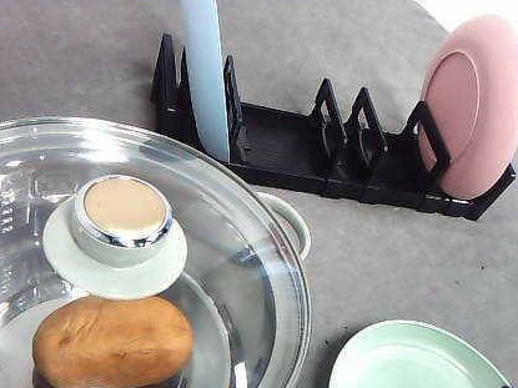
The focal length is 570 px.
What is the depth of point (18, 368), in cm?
37.5
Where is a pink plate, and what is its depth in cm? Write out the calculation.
Location: (474, 82)
Edges: (474, 18), (474, 196)
Size in the image = 196 − 18 = 178 px
Physical size ≈ 18.8 cm
Distance from the camera = focal length × physical size ÷ size in the image = 570 × 18.8 ÷ 178 = 60.2 cm
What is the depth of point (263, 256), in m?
0.383
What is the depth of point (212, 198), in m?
0.395
